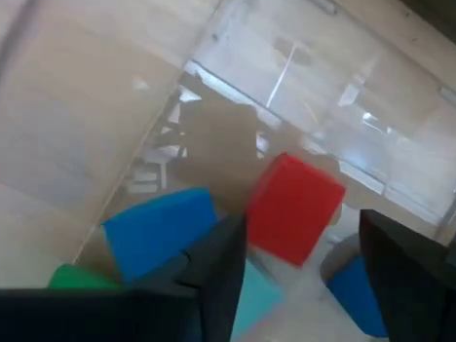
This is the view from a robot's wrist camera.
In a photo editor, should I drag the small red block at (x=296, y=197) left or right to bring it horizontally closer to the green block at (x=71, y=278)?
left
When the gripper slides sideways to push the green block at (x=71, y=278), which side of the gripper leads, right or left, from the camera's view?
left
